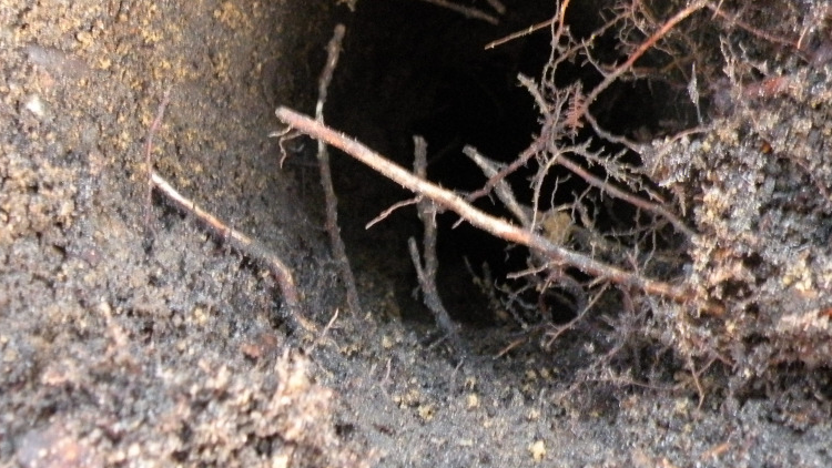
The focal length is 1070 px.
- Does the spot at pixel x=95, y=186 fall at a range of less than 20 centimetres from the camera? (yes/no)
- No
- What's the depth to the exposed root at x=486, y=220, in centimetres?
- 28.9 centimetres
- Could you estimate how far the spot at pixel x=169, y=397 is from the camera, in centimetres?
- 23.8 centimetres
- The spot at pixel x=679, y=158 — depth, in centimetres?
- 28.9 centimetres
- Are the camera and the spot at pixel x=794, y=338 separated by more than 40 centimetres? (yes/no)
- No
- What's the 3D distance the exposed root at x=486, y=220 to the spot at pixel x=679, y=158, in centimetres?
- 5.5 centimetres
